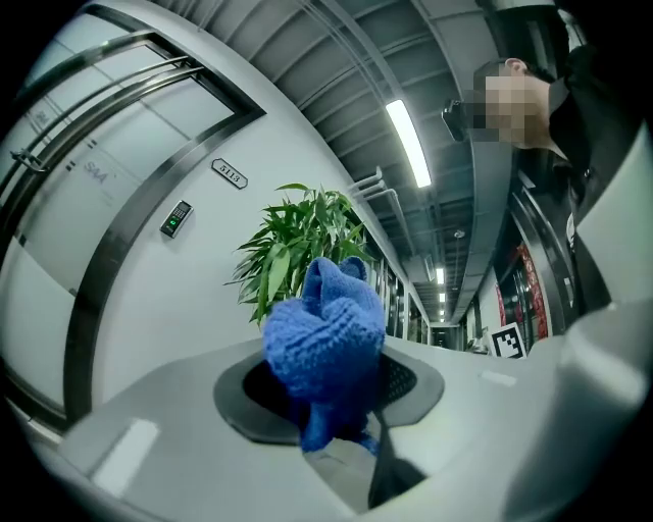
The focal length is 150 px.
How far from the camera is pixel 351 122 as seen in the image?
1587 mm

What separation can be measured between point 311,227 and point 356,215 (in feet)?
4.941

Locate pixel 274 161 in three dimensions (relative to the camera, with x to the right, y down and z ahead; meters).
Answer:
(-0.414, -0.795, 1.123)

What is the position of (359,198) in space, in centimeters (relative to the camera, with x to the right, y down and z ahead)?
(51.7, -88.3, 218.7)

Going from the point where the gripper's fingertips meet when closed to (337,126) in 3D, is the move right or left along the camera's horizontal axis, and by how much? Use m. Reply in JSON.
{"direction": "right", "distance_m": 0.154}

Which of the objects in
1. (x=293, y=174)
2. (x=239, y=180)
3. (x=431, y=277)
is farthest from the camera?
(x=431, y=277)

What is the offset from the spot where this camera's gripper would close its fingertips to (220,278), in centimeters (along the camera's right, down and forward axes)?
(-55.5, 6.1, 60.6)

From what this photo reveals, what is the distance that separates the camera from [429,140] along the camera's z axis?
1479 mm

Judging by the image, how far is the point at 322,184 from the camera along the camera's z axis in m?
1.606

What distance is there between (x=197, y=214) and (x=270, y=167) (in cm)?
69.2

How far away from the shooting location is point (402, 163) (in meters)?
1.883

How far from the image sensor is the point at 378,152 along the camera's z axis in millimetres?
1853

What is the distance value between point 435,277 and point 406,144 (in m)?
4.026

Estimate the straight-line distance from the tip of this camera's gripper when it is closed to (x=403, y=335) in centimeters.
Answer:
409.4

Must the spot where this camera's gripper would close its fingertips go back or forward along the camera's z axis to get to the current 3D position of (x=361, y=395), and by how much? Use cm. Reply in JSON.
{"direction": "back", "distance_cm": 3.9}

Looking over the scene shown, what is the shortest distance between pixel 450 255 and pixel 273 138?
414.5 cm

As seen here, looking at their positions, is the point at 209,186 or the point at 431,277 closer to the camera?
the point at 209,186

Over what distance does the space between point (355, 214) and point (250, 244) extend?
1.627 m

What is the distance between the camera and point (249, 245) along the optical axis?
25.67 inches

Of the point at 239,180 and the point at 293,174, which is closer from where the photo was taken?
the point at 239,180

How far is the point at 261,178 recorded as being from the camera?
1.007 metres

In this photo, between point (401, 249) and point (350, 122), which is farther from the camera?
point (401, 249)

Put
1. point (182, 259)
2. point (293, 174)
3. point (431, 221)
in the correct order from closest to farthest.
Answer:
point (182, 259) < point (293, 174) < point (431, 221)

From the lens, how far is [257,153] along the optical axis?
0.995 m

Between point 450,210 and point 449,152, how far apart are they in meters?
1.083

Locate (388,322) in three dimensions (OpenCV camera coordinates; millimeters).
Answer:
(1184, 1232, 2638)

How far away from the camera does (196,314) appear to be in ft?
1.925
